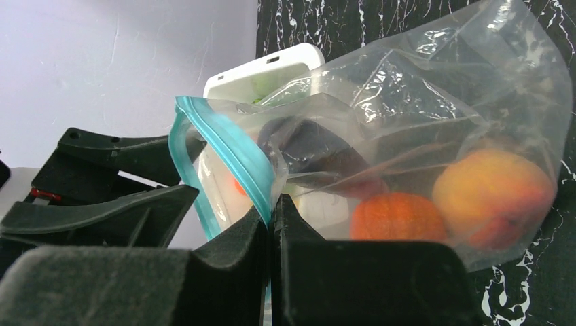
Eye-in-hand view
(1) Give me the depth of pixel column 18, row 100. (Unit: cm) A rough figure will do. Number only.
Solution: 55
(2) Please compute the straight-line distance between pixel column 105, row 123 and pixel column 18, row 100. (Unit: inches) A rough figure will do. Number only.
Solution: 6
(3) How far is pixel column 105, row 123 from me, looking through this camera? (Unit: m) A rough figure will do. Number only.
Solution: 0.63
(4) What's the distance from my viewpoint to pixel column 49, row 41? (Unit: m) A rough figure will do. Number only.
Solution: 0.57
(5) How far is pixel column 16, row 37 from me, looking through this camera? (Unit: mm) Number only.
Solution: 548
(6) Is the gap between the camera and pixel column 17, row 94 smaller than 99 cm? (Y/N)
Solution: Y.
